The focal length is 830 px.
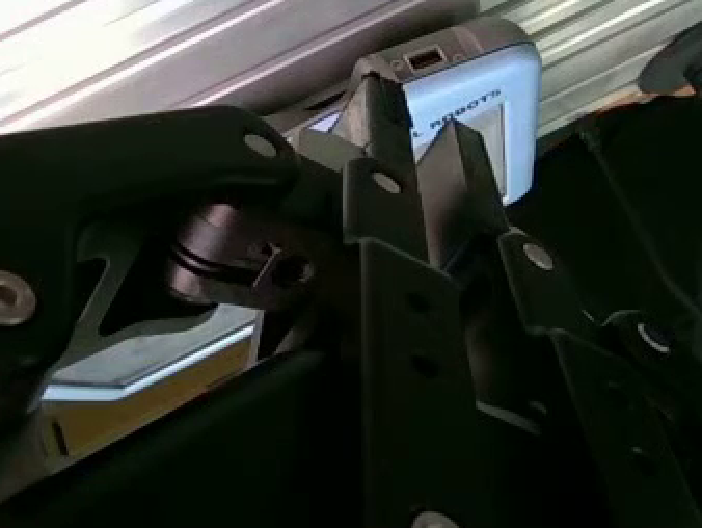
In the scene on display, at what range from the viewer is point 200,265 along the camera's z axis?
10.8 centimetres

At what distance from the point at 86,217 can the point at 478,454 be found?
0.05 meters

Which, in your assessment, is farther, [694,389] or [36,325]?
[694,389]

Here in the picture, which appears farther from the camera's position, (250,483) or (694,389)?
(694,389)

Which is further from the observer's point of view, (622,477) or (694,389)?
(694,389)

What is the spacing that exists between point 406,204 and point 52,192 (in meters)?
0.05

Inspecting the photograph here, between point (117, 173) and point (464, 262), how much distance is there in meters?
0.06

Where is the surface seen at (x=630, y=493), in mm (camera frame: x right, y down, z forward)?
(27, 22, 83)

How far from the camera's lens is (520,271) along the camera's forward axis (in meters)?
0.12

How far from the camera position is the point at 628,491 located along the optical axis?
0.08 metres

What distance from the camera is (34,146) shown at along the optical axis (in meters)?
0.09

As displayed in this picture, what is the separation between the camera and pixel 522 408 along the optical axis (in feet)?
0.33

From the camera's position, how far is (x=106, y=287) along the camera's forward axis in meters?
0.10

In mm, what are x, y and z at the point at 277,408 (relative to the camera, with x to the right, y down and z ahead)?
(-7, 14, 83)

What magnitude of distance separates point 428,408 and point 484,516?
12 mm

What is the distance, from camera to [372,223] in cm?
11.1

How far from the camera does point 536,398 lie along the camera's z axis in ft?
0.33

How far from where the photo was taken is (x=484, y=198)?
13.5cm

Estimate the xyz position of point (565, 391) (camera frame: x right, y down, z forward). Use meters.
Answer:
(0.024, 0.014, 0.094)
